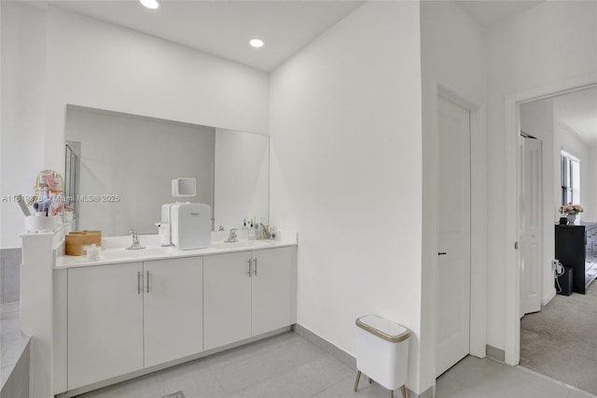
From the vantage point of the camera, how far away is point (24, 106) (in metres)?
2.29

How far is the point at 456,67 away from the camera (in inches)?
85.7

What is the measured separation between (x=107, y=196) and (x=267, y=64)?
217 cm

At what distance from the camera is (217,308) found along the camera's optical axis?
2469 mm

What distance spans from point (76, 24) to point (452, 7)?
304cm

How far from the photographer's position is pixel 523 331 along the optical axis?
2.97 metres

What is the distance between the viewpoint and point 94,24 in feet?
7.97

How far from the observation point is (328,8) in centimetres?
235

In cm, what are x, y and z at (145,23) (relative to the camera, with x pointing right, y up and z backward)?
(-137, 157, -252)

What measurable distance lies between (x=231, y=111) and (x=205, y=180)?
2.74ft

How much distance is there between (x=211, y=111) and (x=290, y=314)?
2.30 metres

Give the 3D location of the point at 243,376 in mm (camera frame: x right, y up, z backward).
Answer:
(-423, -1376, -2182)

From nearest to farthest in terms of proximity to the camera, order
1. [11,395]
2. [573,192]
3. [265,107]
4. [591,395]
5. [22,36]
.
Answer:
[11,395] < [591,395] < [22,36] < [265,107] < [573,192]

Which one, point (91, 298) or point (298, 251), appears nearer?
point (91, 298)

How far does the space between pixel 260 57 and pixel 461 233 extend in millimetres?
2675

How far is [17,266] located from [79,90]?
4.96 ft

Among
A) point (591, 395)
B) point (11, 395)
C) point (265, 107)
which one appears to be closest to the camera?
point (11, 395)

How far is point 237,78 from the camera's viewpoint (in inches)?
126

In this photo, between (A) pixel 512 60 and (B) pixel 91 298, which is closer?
(B) pixel 91 298

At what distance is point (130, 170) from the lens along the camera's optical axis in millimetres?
2623

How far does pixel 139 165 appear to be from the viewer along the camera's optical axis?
2.68m

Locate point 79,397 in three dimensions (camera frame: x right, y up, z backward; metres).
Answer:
(-1.50, -1.36, -1.94)
